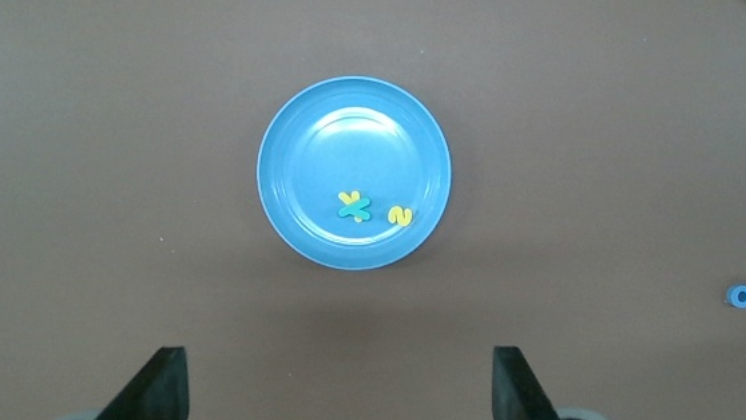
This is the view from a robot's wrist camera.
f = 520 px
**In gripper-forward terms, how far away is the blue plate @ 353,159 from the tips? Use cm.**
Still 38 cm.

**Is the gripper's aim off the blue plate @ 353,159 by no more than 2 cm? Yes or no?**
No

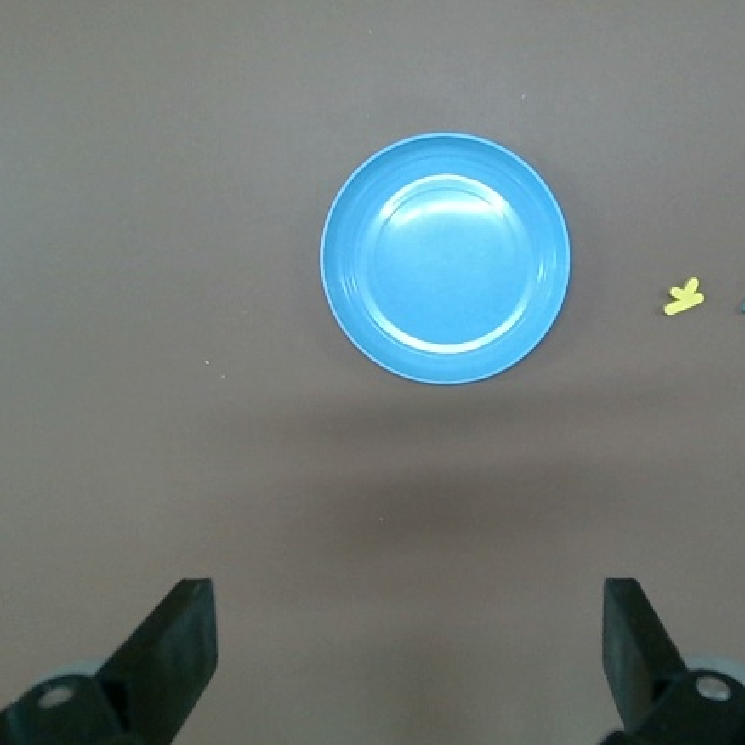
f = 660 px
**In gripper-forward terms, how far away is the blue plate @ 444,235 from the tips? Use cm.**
Still 38 cm.

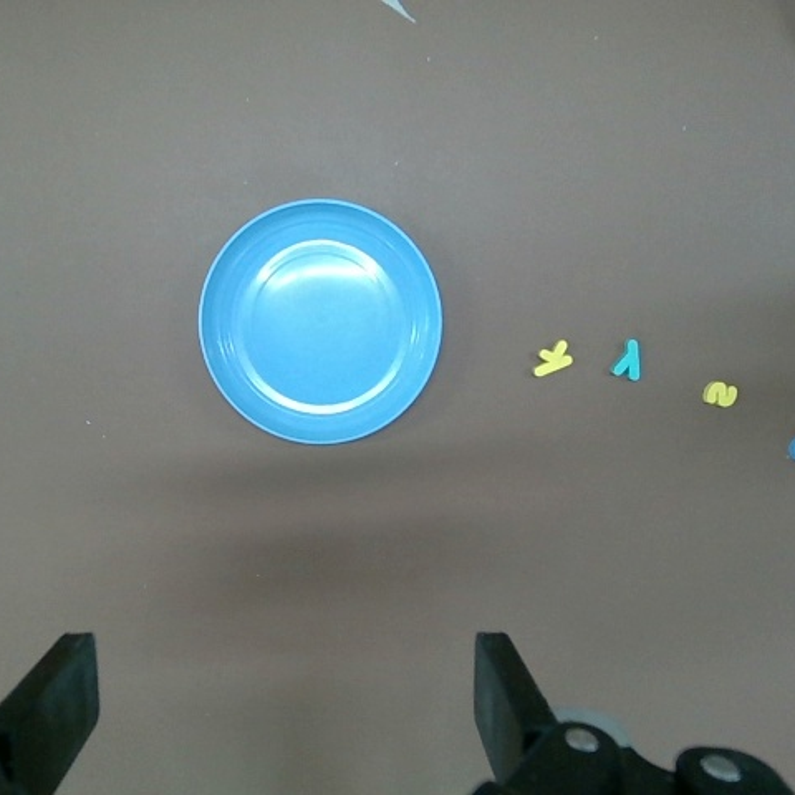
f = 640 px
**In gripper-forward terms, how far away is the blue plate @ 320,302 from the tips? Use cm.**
Still 38 cm.

